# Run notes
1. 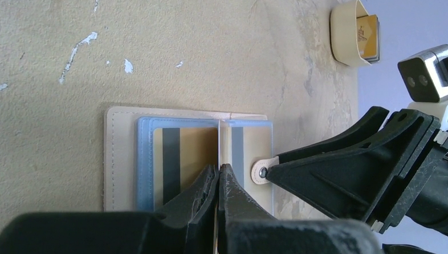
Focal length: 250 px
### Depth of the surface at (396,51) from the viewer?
about 0.580 metres

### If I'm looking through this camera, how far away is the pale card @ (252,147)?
about 0.212 metres

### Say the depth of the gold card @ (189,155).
about 0.159 metres

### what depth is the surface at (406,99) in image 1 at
about 0.570 metres

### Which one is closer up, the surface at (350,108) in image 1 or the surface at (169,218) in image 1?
the surface at (169,218) in image 1

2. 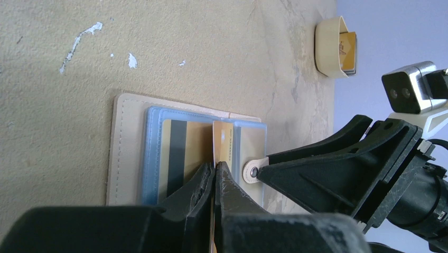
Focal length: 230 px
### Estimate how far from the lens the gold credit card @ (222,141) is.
about 0.177 metres

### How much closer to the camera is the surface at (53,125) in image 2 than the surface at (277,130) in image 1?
0.175 metres

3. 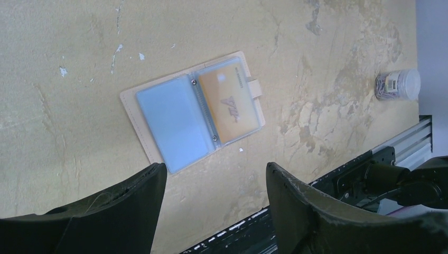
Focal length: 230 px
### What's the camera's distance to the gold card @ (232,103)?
about 0.273 metres

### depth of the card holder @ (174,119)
about 0.243 metres

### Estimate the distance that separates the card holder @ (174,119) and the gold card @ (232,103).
about 0.072 metres

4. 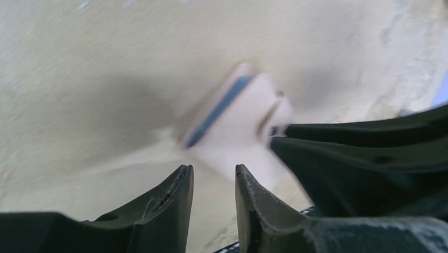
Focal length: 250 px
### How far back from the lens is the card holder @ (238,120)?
about 0.176 metres

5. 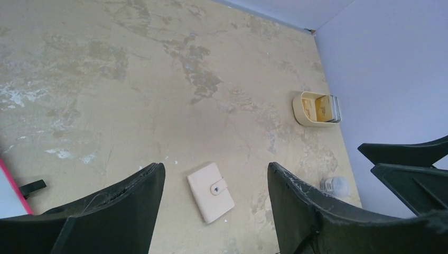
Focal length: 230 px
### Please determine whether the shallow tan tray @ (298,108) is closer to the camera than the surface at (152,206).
no

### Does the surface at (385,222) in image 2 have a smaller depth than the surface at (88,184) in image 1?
no

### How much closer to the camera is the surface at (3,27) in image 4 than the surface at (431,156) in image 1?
0.065 metres

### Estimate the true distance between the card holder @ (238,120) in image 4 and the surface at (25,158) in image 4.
about 0.123 metres

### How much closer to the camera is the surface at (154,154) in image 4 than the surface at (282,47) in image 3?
0.160 metres

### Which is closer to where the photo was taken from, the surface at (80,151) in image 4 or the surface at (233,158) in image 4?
the surface at (80,151) in image 4

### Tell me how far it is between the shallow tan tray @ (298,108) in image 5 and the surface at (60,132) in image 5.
about 0.588 metres

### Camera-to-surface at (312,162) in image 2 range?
about 0.188 metres

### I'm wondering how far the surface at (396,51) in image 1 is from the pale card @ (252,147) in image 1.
about 0.579 metres

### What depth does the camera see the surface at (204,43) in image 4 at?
about 0.156 metres

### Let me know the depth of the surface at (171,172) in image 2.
about 0.141 metres

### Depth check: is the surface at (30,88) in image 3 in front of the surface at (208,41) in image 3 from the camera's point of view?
yes

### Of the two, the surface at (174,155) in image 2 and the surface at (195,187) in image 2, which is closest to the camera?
the surface at (195,187) in image 2

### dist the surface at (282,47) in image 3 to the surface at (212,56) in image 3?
about 0.115 metres

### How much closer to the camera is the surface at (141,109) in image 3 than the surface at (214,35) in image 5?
0.392 metres

